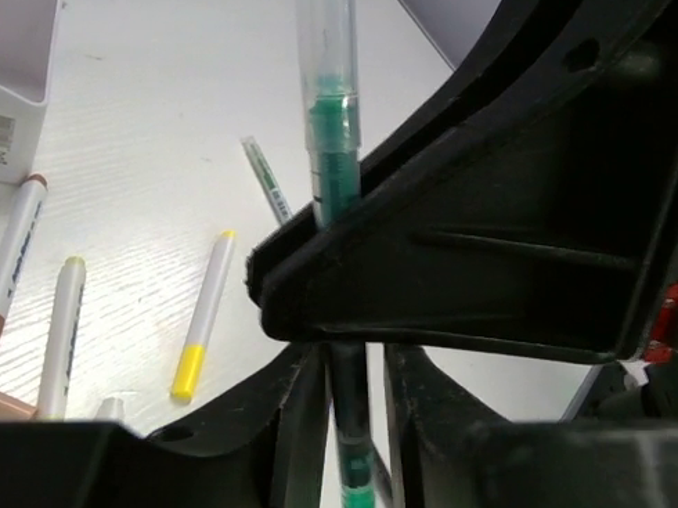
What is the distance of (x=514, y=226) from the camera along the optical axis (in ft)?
0.357

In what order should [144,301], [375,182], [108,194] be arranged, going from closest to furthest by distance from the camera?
[375,182]
[144,301]
[108,194]

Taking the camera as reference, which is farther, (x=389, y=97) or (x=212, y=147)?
(x=389, y=97)

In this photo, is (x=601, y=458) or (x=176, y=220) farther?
(x=176, y=220)

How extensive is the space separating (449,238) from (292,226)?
3.3cm

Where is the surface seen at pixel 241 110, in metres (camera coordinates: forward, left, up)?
(0.467, 0.082, 0.121)

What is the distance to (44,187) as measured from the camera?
13.10 inches

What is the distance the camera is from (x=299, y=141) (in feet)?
1.592

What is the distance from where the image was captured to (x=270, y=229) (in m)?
0.417

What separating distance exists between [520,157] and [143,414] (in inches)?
10.51

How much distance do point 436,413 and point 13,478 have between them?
58 mm

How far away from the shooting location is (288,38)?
1.829 ft

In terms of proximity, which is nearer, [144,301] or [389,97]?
[144,301]

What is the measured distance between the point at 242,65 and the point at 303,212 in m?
0.422

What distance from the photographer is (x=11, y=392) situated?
0.906ft

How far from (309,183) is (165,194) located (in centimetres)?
12.6

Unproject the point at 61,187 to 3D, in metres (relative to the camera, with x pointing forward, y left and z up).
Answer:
(0.347, 0.171, 0.041)

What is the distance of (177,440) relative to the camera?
0.232 feet

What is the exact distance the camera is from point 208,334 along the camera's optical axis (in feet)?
1.118

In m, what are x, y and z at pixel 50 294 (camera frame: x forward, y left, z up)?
(0.311, 0.160, -0.023)

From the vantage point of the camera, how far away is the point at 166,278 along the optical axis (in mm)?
351

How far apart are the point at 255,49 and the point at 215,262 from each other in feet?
0.811

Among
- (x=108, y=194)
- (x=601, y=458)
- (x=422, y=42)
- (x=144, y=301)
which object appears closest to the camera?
(x=601, y=458)
